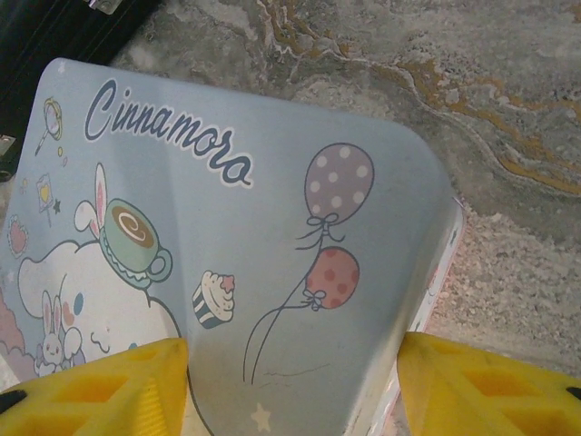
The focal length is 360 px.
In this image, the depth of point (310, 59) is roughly 0.17 m.
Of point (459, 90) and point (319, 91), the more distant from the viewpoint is point (319, 91).
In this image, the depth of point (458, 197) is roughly 0.13 m.
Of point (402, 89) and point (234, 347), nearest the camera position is point (234, 347).
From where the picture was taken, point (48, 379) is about 0.07 m away.
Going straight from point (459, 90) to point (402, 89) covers 0.02 m.
